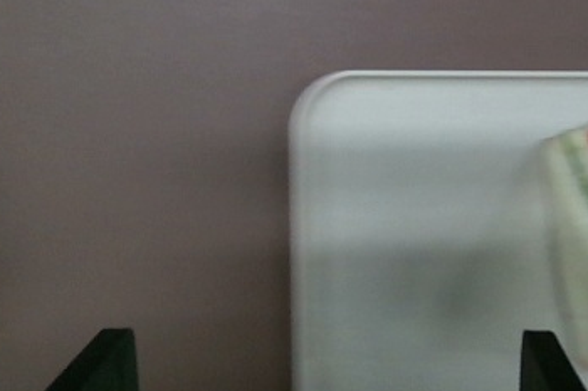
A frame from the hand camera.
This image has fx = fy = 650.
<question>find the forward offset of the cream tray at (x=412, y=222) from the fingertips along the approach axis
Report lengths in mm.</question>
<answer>218 mm from the fingertips.</answer>
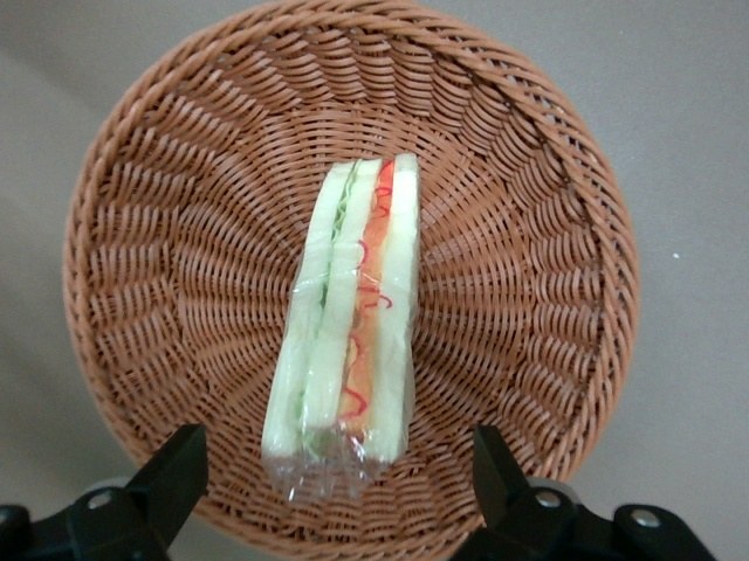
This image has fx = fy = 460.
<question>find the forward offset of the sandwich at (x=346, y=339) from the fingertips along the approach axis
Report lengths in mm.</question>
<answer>12 mm from the fingertips.</answer>
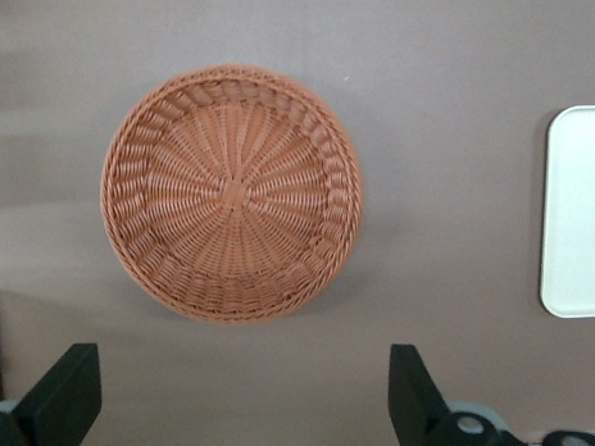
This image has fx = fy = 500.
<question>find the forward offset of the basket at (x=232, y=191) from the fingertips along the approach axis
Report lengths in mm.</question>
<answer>439 mm from the fingertips.</answer>
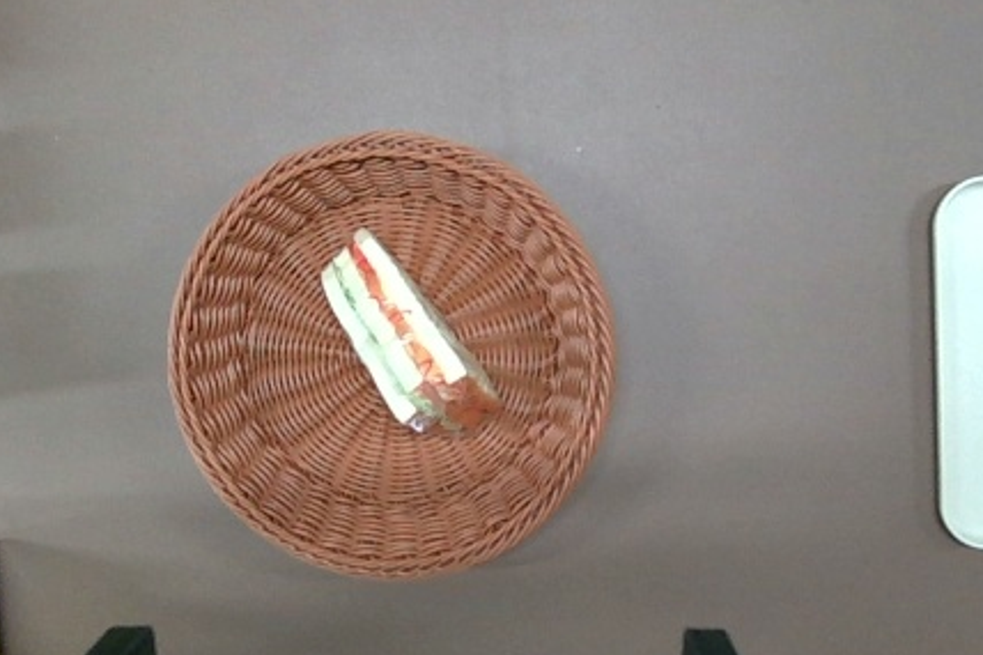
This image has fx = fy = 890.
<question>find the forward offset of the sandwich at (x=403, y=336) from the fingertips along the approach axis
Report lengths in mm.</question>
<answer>371 mm from the fingertips.</answer>
